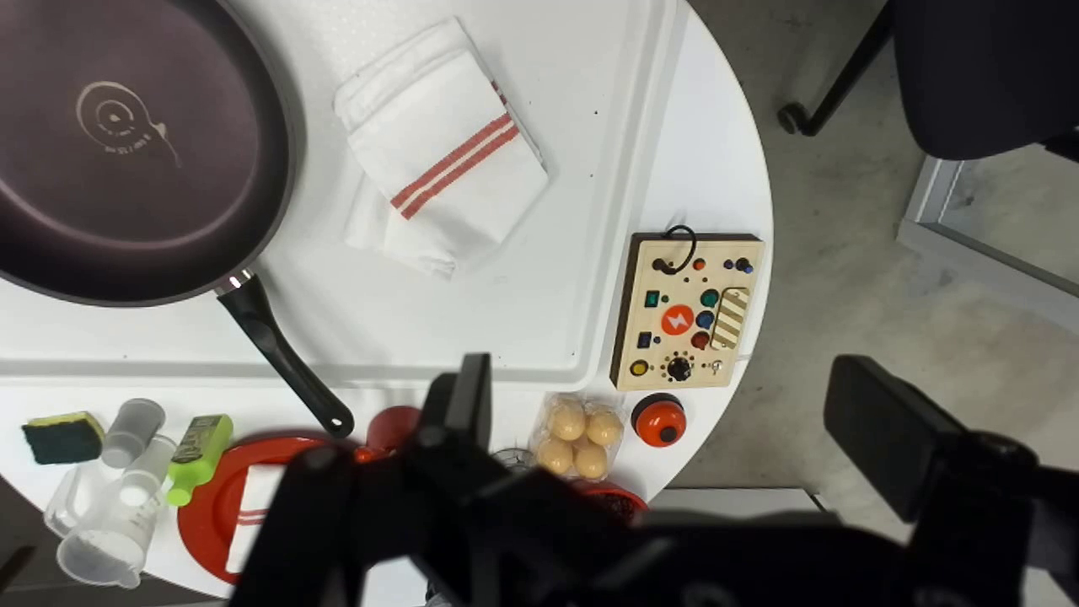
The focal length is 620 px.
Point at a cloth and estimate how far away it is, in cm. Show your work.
Pixel: (448, 154)
Endpoints: (363, 68), (479, 256)
Span in pixels = sqrt((479 - 363)^2 + (256 - 68)^2) = 221 px
Actual span: about 20.3 cm
Depth = focal length * actual span / span in pixels = 620 * 20.3 / 221 = 57.0 cm
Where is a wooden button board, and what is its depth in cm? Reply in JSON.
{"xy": [684, 308], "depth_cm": 71.4}
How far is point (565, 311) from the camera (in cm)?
71.2
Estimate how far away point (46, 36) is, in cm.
49.8
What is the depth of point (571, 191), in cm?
64.7
